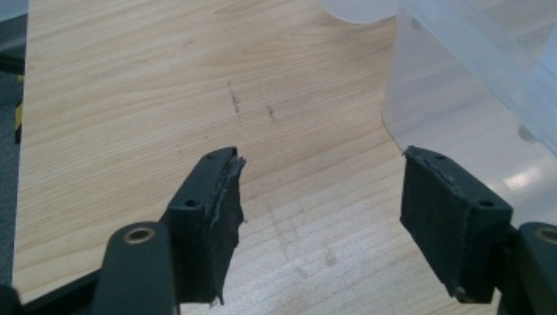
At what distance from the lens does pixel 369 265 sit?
170mm

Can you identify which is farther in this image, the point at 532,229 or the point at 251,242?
the point at 251,242

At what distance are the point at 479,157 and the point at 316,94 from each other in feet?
0.377

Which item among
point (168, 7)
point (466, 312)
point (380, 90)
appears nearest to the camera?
point (466, 312)

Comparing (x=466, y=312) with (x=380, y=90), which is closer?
(x=466, y=312)

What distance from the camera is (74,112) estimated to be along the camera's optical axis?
0.808 feet

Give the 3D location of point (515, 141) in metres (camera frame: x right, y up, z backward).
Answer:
(0.082, 0.005, -0.116)

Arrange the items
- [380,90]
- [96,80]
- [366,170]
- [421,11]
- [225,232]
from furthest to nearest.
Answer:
[96,80]
[380,90]
[366,170]
[421,11]
[225,232]

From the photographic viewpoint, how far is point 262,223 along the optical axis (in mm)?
188

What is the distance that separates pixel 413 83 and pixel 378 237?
0.079 m

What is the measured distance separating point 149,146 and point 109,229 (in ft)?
0.187

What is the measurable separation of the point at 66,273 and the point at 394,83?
0.205 metres

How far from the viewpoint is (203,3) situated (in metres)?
0.291

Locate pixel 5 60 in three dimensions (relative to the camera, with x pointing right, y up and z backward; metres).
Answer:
(-0.848, 0.302, -1.058)

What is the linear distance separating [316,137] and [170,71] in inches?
4.91

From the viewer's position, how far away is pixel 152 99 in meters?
0.243

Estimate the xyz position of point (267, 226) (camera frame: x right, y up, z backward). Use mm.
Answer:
(-6, -38, -187)

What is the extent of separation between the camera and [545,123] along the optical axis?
0.303 feet

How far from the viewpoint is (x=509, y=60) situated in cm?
9.7

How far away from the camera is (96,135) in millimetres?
233

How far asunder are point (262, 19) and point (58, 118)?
16.9cm

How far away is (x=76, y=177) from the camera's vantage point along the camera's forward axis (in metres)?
0.218

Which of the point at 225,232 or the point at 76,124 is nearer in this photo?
the point at 225,232
